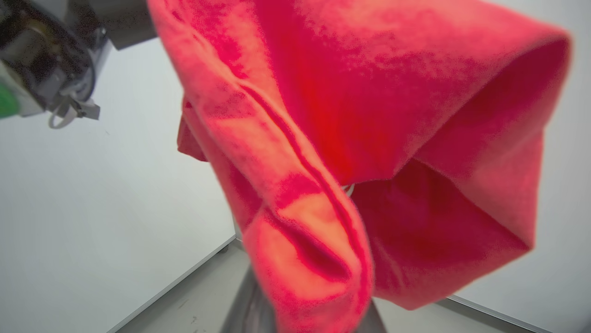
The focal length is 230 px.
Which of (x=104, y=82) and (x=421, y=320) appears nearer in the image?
(x=104, y=82)

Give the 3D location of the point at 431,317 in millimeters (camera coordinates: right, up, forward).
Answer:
(371, -413, 605)

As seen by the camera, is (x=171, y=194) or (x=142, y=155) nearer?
(x=142, y=155)

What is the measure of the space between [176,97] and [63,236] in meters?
0.34

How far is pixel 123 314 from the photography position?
522 millimetres

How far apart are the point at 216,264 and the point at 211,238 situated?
0.13m

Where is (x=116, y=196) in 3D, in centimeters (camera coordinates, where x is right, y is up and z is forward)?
(-36.8, -6.2, 45.4)

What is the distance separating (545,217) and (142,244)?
863 millimetres

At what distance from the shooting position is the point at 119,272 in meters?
0.49

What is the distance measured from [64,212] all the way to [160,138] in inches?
8.47

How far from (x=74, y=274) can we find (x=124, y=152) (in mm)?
256

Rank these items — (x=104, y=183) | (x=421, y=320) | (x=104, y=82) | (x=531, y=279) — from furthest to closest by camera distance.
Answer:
(x=421, y=320) > (x=531, y=279) > (x=104, y=183) > (x=104, y=82)

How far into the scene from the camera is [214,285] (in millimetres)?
700

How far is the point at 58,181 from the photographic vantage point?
37.0cm

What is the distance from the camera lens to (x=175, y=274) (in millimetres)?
623

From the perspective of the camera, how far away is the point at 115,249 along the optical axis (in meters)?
0.47

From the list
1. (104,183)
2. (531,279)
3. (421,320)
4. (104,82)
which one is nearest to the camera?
(104,82)

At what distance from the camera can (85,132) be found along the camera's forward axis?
0.39 meters

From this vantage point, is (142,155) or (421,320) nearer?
(142,155)

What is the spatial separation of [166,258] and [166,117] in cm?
36.7

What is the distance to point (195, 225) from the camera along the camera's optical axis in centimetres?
64.4

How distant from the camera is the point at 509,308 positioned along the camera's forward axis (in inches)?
20.21

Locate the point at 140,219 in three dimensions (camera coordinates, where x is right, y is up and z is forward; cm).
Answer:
(-35.3, -12.1, 50.8)
